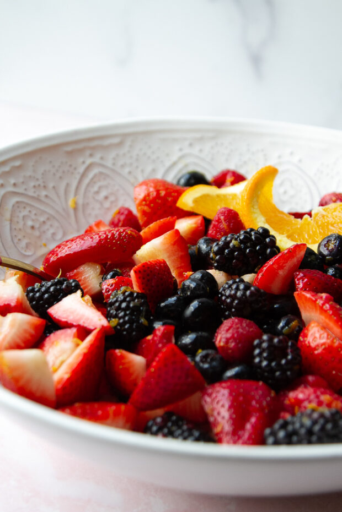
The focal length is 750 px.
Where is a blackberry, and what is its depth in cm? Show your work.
Location: (244, 251)
Edge pixels: (211, 261), (276, 241)
Span in pixels = sqrt((276 - 211)**2 + (261 - 241)**2) = 68 px
True span ~ 2.6 cm
Distance from the camera = focal length * true span / span in pixels = 750 * 2.6 / 68 = 28.7 cm
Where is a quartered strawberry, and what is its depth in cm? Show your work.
Location: (92, 249)
Edge pixels: (42, 262), (140, 236)
Span in pixels = sqrt((140 - 42)**2 + (262 - 236)**2) = 101 px
True span ~ 4.2 cm
Distance from the camera = focal length * true span / span in pixels = 750 * 4.2 / 101 = 31.2 cm
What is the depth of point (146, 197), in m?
0.348
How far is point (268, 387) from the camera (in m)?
0.246
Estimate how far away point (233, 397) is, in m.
0.239
